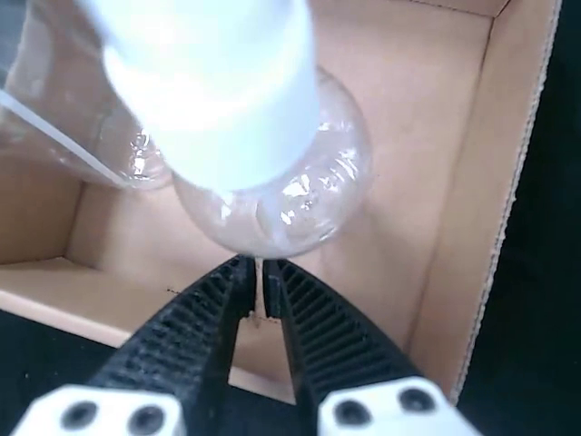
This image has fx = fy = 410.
**Question:** Order the spot at column 502, row 113 and the spot at column 531, row 393 by distance to the camera: which is closest?
**Answer:** The spot at column 502, row 113

**Question:** The spot at column 23, row 411 vs the spot at column 438, row 331: is the first one farther from the camera?
**Answer:** Yes

**Question:** Depth of the spot at column 379, row 126 from the viewer?
**Answer:** 164 millimeters

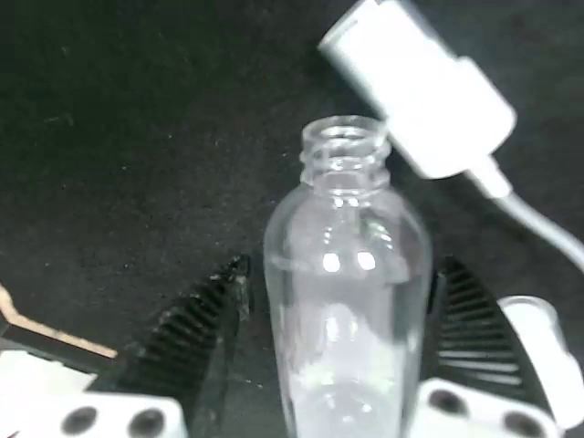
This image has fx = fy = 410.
**Question:** Order the spot at column 523, row 207 and the spot at column 57, row 303 by distance to the camera: which is closest?
**Answer:** The spot at column 523, row 207

**Question:** The spot at column 172, row 45 vs the spot at column 536, row 252: is the first one farther from the camera?
**Answer:** No

**Question:** Depth of the spot at column 105, row 78 from the viewer?
**Answer:** 116 millimeters

